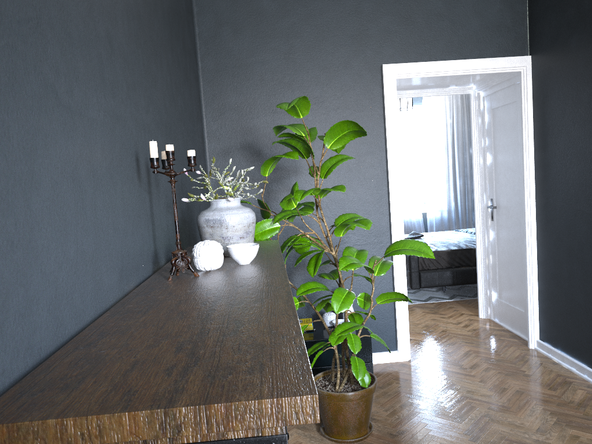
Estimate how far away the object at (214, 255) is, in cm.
179.9
